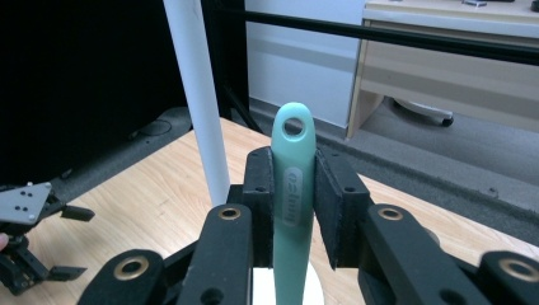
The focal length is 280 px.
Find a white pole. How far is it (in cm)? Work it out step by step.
Pixel: (198, 95)
Opposite edges: (187, 103), (215, 97)
Size in the image = √((215 - 187)² + (103 - 97)²) = 29 px
Physical size ≈ 1.9 cm
Depth = focal length × physical size / size in the image = 280 × 1.9 / 29 = 18.3 cm
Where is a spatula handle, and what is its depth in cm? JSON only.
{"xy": [293, 191], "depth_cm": 10.8}
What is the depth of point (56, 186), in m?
1.381
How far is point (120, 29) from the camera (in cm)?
128.3
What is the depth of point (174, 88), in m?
1.691
